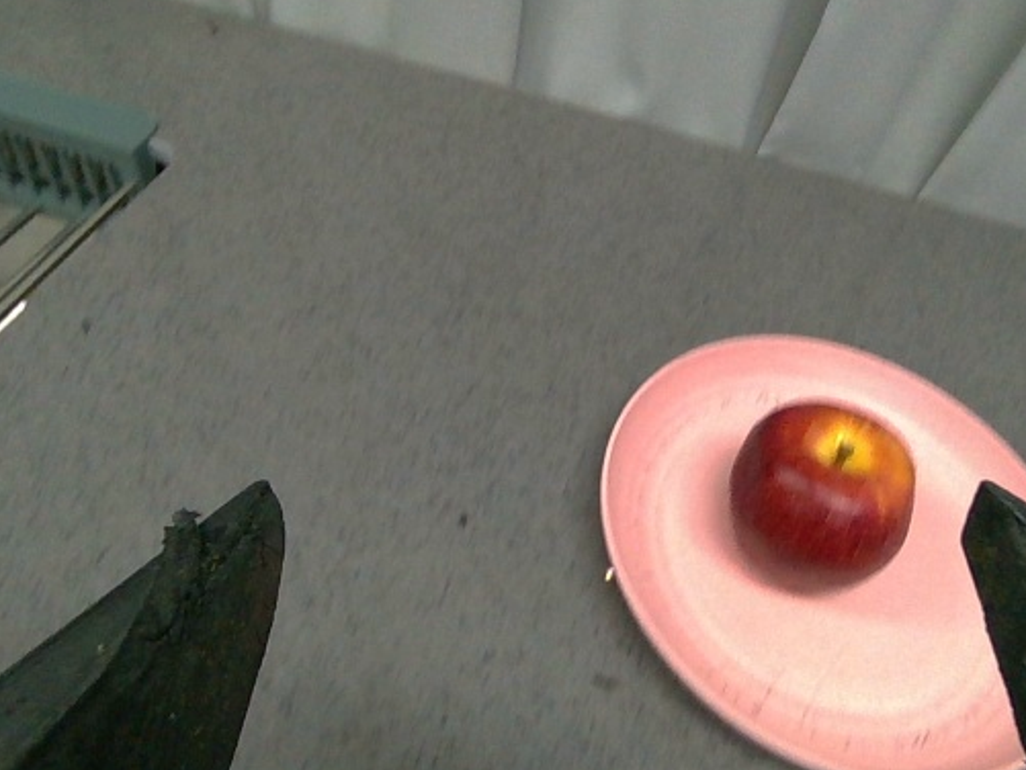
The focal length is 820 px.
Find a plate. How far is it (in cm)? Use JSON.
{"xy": [865, 682], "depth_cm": 34.6}
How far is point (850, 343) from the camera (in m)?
0.504
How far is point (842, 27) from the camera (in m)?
0.541
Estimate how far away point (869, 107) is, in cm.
58.6
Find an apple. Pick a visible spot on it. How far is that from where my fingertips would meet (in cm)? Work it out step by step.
Where the fingertips would meet: at (622, 510), depth ≈ 10.2 cm
Apple: at (820, 484), depth ≈ 32.5 cm
Ahead = object depth - fingertip depth = 32.5 - 10.2 = 22.3 cm
Right of the fingertips ≈ 10.2 cm
Down from the fingertips ≈ 3.0 cm
Distance = √(ahead² + right² + down²) = √(22.3² + 10.2² + 3.0²) = 24.7 cm
